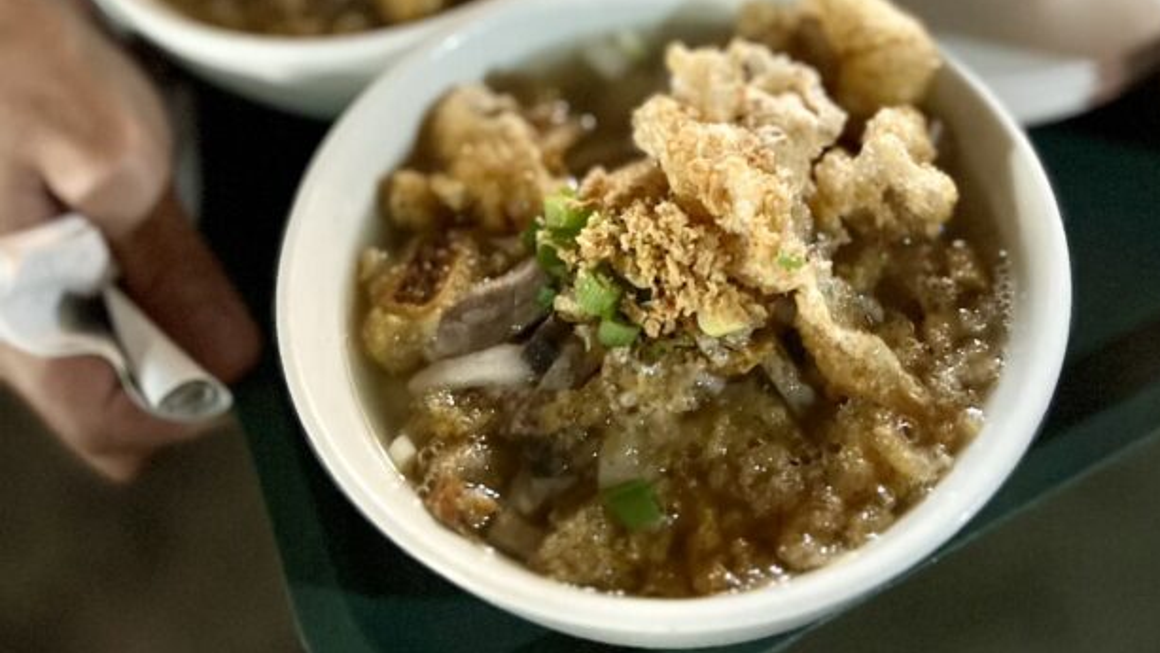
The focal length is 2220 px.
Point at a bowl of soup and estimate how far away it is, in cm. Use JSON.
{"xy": [674, 305], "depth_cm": 43.9}
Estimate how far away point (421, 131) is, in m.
0.503
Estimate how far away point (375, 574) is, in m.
0.483
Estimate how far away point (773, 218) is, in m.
0.441
